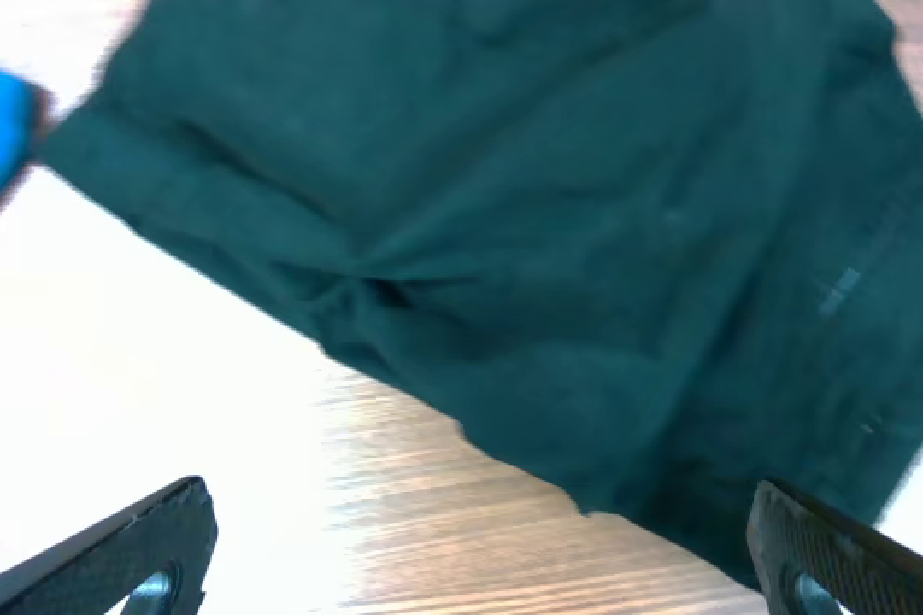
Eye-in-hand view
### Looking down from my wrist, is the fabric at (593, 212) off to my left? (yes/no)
no

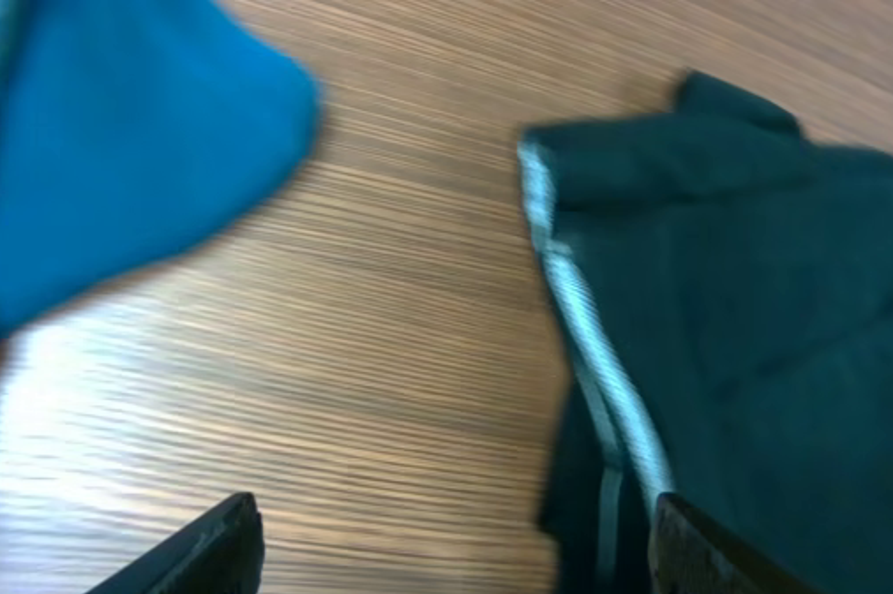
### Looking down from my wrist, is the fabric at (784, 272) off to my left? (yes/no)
no

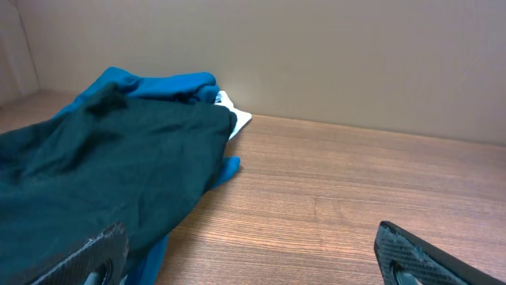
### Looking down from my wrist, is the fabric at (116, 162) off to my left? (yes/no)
yes

